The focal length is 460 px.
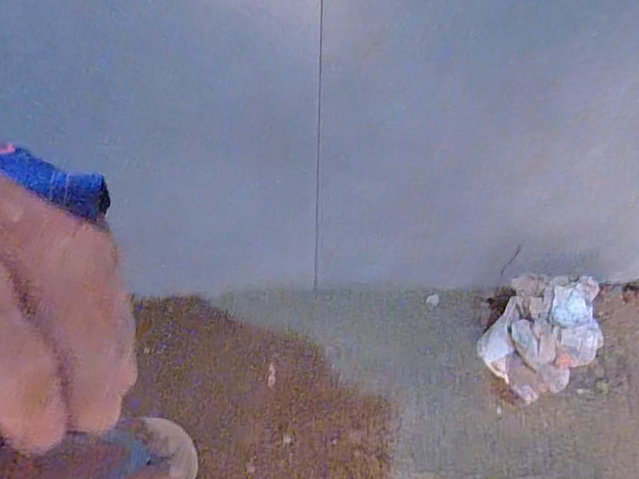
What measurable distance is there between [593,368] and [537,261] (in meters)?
0.167

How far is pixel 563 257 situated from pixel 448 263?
0.170m

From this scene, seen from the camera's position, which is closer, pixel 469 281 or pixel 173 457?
pixel 173 457

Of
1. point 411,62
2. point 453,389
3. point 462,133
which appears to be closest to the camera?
point 411,62

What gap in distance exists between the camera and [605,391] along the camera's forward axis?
0.632m

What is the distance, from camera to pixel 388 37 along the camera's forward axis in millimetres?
318

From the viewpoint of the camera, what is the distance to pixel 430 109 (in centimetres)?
43.9

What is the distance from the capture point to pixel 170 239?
2.001 feet

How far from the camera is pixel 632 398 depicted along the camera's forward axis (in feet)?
2.090

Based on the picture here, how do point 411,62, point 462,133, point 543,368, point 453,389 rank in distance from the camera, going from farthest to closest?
point 453,389
point 543,368
point 462,133
point 411,62

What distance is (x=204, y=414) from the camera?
0.577 meters

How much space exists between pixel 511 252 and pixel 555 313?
150mm

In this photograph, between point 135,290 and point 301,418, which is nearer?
point 301,418

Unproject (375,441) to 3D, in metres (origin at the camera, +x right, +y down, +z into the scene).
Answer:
(0.070, 0.251, 0.567)

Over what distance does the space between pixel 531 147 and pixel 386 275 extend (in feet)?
0.960

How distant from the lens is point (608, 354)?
0.684m

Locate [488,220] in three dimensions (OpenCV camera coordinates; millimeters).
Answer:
(231, -26, 623)

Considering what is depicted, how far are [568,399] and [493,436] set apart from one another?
127mm

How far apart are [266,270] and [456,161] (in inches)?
11.91

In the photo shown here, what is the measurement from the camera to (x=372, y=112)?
1.436 feet

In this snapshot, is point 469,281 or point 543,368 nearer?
point 543,368

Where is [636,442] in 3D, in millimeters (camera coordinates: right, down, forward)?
(409, 262, 587)

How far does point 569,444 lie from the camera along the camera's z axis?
22.53 inches
